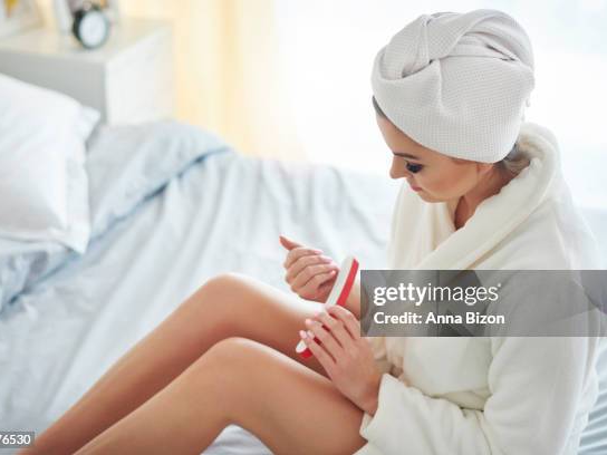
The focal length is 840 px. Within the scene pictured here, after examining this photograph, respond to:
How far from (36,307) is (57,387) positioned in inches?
10.1

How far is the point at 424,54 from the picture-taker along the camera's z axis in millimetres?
1054

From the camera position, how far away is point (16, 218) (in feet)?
5.75

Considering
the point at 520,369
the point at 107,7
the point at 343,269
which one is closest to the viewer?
the point at 520,369

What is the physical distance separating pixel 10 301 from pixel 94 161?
50 centimetres

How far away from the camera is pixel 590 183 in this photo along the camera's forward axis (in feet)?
10.00

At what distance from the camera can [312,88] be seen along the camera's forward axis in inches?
117

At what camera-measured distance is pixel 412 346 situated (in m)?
1.23

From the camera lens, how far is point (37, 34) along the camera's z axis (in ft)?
8.53

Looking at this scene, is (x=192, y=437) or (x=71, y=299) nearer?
(x=192, y=437)

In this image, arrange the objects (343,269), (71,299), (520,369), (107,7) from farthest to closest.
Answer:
(107,7) > (71,299) > (343,269) > (520,369)

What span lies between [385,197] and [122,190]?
2.12 ft

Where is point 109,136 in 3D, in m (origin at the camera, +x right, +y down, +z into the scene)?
(-0.50, -0.23, 2.17)

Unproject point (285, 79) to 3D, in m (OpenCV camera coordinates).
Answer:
(-0.06, -0.51, 2.88)

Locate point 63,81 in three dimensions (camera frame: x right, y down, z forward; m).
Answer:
(-0.71, -0.43, 2.46)

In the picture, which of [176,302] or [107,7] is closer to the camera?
[176,302]

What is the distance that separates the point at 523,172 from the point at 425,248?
9.2 inches

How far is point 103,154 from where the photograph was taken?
6.82 feet

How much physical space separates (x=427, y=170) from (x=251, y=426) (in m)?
0.45

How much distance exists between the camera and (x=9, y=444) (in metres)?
1.34

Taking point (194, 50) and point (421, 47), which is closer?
point (421, 47)

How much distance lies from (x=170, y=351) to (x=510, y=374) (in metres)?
0.56

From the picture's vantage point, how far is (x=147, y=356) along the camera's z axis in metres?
1.35
